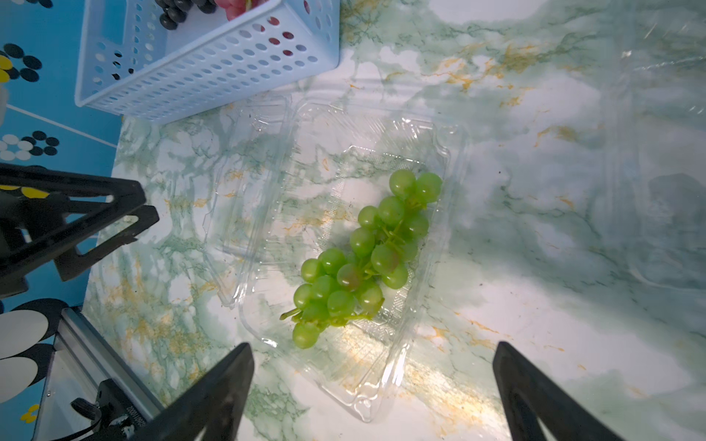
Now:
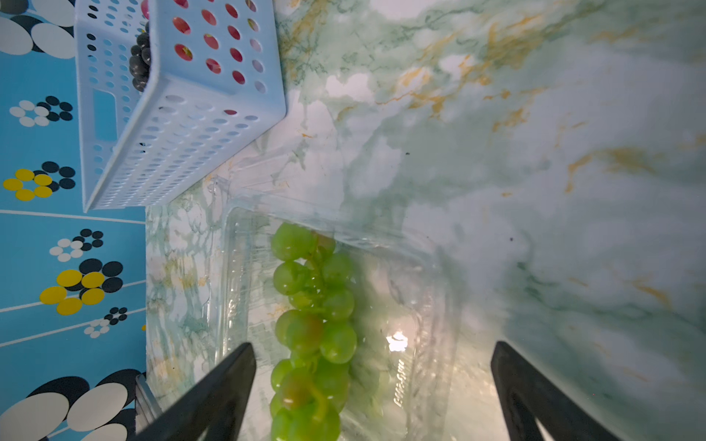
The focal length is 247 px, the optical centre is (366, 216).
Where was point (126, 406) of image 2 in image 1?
[43, 340]
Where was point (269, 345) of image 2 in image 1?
[279, 255]
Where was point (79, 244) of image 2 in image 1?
[29, 145]
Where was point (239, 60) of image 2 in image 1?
[319, 10]
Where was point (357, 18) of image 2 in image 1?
[416, 11]
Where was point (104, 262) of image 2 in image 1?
[53, 175]
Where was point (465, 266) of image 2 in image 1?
[468, 188]
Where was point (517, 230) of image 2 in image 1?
[503, 167]
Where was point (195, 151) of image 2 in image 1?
[241, 74]
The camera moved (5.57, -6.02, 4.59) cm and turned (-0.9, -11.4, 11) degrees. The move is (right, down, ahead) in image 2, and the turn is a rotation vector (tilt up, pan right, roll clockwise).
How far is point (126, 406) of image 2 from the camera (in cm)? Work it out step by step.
In image 1: (43, 340)
Lens distortion: small, but non-square pixels can throw off triangulation
Estimated depth ≈ 48.9 cm
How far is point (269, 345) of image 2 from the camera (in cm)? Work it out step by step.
In image 1: (279, 255)
Lens distortion: small, but non-square pixels can throw off triangulation
Estimated depth ≈ 20.7 cm
